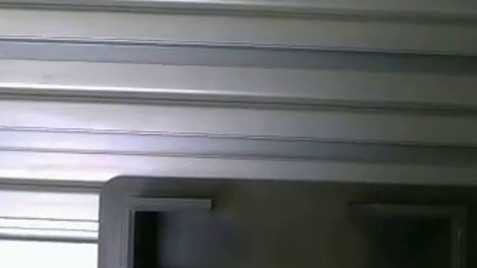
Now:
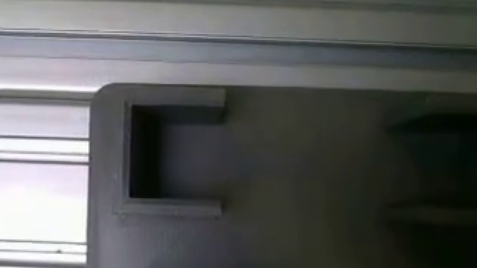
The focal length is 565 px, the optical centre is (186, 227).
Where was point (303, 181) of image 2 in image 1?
[279, 259]
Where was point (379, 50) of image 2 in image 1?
[345, 146]
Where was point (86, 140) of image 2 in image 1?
[96, 222]
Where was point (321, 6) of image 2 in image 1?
[295, 109]
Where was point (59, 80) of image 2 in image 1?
[72, 171]
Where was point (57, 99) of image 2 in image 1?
[71, 186]
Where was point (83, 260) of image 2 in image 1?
out of view
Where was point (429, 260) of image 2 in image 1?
out of view
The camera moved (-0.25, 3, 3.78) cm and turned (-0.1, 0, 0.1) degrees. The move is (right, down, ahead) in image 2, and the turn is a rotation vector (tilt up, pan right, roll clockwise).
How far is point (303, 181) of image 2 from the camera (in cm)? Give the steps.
In image 1: (279, 259)
Lens distortion: small
With the camera's turn undone = (279, 259) rotated by (0.1, 0, -0.1) degrees = (279, 258)
Disparity in y = 258 − 181 = 77 px
Pixels from centre = 258 − 227 = 31 px
Depth = (focal length × move down − pixels from centre × move ahead) / disparity = (565 × 3 − 31 × 3.78) / 77 = (1695 − 117.18) / 77 = 1577.82 / 77 = 20.5 cm
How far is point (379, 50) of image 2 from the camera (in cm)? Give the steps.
In image 1: (345, 146)
Lens distortion: small
With the camera's turn undone = (345, 146) rotated by (0.1, 0, -0.1) degrees = (345, 145)
Disparity in y = 145 − 50 = 95 px
Pixels from centre = 145 − 227 = -82 px
Depth = (focal length × move down − pixels from centre × move ahead) / disparity = (565 × 3 − (-82) × 3.78) / 95 = (1695 − (-309.96)) / 95 = 2004.96 / 95 = 21.1 cm
